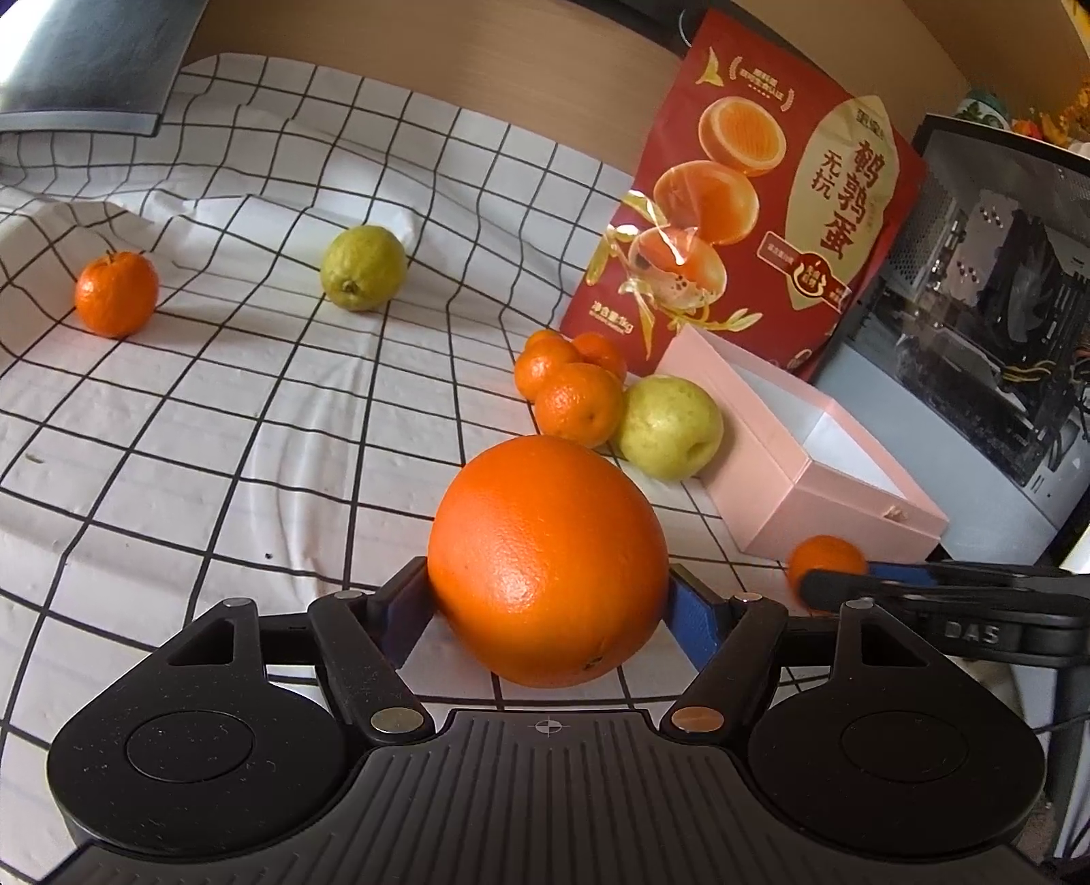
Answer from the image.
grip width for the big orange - 0.061 m
